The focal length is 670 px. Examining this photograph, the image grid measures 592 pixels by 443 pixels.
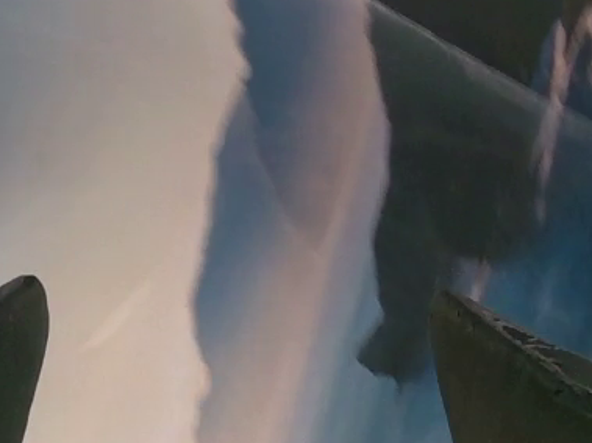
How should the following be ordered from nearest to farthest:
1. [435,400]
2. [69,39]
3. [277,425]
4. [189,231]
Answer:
[69,39], [189,231], [277,425], [435,400]

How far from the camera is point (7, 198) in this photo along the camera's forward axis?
0.170 metres

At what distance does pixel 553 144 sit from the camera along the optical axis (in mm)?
298

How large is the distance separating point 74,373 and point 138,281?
0.104 feet

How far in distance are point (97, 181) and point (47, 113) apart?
23 mm

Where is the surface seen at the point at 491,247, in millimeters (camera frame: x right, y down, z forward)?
(79, 11, 280)

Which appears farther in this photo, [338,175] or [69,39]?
[338,175]

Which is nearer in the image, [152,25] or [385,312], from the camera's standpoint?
[152,25]

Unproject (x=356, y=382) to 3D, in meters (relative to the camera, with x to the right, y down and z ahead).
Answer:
(0.022, 0.059, 0.246)

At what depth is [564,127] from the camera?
0.985 feet

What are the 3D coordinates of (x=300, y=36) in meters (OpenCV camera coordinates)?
(0.001, -0.060, 0.218)

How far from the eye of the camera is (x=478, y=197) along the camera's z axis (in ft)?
0.897

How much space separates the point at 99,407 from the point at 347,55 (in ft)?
0.456

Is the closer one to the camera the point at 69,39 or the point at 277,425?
the point at 69,39

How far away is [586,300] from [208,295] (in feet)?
0.652

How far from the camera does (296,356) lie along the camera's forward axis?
0.749 ft

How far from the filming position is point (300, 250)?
0.740 ft

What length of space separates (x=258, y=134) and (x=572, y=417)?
0.143 metres

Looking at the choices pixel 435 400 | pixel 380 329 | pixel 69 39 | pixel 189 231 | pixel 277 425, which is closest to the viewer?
pixel 69 39

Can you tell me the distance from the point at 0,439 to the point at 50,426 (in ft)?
0.215

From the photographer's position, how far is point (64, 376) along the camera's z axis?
18.3 centimetres

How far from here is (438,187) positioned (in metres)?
0.260

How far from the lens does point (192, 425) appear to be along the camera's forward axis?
0.681 ft
